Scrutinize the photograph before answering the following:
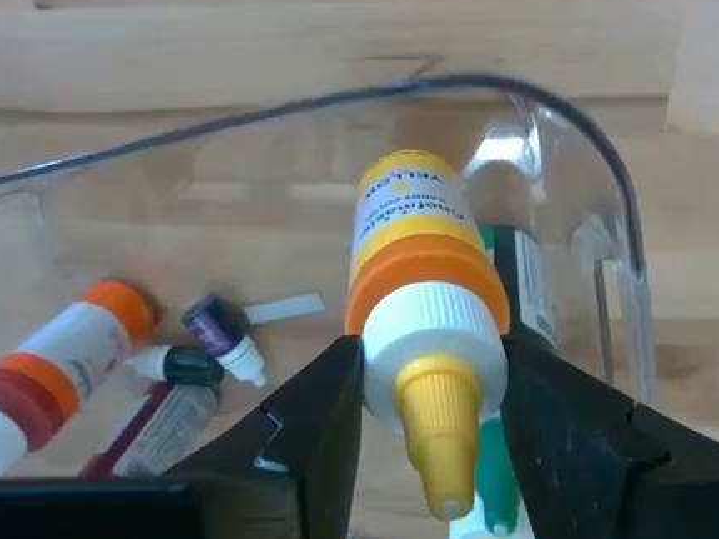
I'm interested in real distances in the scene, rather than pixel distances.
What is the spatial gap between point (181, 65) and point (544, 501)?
197mm

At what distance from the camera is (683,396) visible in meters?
0.23

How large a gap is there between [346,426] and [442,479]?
0.02 meters

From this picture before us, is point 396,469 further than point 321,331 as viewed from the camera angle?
Yes

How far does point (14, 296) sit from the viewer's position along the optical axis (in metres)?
0.29

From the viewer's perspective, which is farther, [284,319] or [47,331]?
[284,319]

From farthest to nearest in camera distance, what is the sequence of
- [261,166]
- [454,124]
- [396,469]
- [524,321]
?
[396,469] → [261,166] → [454,124] → [524,321]

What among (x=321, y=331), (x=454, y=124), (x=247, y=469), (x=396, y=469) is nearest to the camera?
(x=247, y=469)

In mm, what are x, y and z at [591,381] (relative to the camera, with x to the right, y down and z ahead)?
(36, 17, 82)

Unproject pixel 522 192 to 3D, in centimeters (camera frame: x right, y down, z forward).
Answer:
(6.2, -2.9, 20.4)

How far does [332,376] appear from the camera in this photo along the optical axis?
0.09m

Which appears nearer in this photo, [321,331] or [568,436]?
[568,436]

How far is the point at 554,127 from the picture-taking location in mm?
190

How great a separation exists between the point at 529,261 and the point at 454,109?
0.06 metres

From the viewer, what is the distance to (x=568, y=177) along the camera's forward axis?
19.7cm

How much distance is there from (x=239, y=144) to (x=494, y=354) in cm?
16.0

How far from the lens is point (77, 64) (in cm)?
22.2

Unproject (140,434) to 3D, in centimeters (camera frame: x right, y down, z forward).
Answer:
(-9.6, 7.3, 24.3)

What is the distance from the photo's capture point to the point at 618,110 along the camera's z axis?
0.18 metres

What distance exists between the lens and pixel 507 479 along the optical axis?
0.510 ft

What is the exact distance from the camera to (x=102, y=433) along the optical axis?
33.3 centimetres

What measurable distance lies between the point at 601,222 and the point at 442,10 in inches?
3.80

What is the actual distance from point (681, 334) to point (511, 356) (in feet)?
0.53
